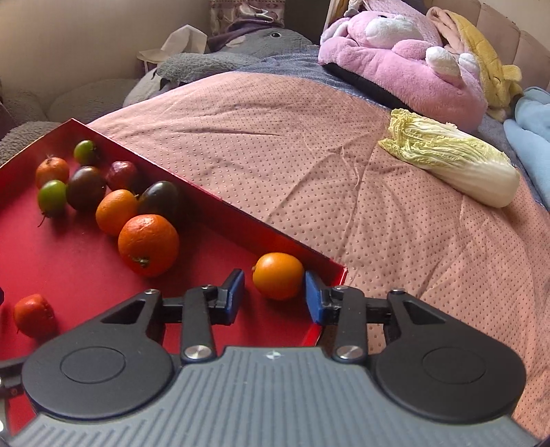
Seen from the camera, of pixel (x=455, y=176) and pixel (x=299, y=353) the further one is pixel (x=455, y=176).
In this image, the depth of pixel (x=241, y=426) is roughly 3.4 cm.
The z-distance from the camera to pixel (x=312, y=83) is 39.3 cm.
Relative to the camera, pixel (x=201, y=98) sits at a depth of 31.4 cm.
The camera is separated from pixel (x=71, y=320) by 12.3 cm.
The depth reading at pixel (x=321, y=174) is 25.2 cm.
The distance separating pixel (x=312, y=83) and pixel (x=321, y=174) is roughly 23.1 cm.
